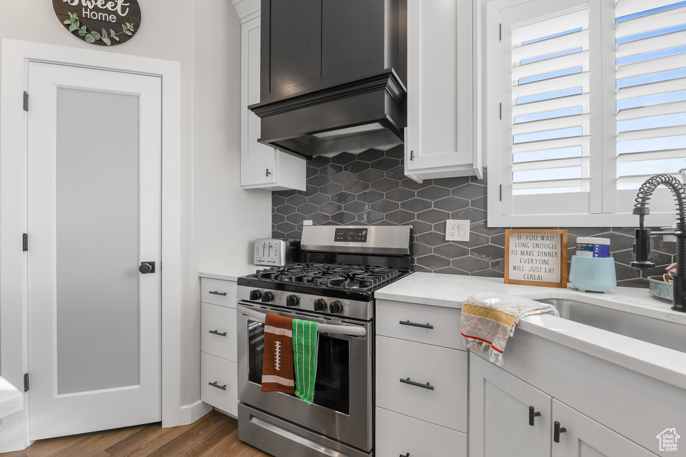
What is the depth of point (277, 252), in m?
2.25
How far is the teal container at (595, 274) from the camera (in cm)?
131.0
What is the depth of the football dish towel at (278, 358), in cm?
152.4
